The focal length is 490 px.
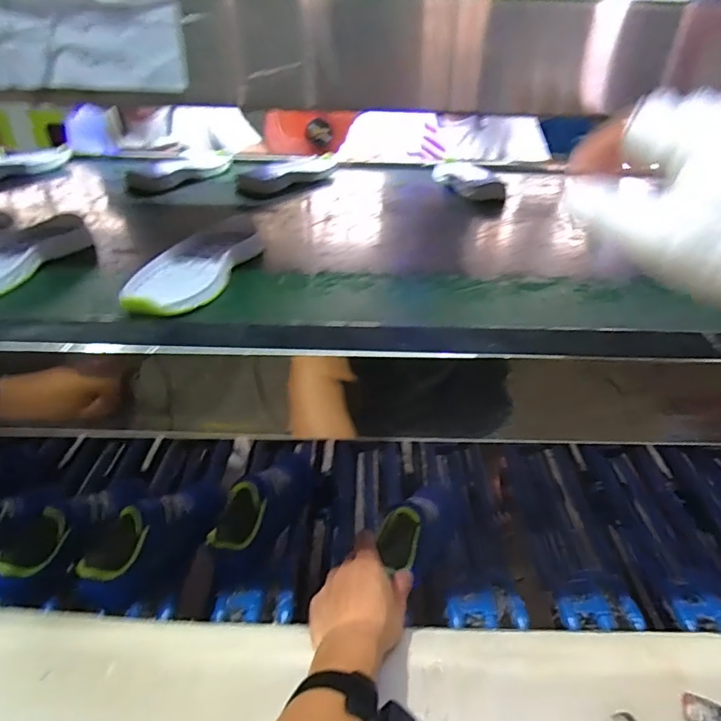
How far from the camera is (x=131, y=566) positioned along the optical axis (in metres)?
0.586

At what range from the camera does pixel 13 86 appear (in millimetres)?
366

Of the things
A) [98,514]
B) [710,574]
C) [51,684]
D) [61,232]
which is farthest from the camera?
[710,574]

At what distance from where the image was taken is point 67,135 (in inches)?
44.99

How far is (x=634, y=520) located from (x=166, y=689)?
0.671 m

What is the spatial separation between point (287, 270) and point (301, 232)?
0.366 ft

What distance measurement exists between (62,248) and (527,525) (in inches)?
27.04

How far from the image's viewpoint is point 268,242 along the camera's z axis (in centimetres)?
58.4

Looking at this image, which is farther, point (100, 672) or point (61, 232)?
point (61, 232)

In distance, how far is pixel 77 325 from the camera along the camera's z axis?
393 mm

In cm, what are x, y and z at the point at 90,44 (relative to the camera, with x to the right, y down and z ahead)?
(-19.4, -22.7, 35.4)

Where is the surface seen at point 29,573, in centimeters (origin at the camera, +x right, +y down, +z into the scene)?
(-37.4, 24.1, 55.5)

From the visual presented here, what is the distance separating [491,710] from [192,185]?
0.789 meters

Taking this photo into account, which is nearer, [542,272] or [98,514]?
[542,272]

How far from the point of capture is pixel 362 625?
0.456m

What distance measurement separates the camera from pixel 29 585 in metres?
0.565

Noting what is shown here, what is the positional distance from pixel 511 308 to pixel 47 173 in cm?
81.8

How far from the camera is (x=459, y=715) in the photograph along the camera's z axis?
44.6 centimetres

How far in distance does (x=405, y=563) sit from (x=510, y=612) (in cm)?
14.3

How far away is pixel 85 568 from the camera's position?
0.562 m

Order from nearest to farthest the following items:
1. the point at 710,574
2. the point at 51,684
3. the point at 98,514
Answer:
the point at 51,684
the point at 98,514
the point at 710,574

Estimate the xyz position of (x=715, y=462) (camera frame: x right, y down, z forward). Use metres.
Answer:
(0.510, 0.146, 0.706)
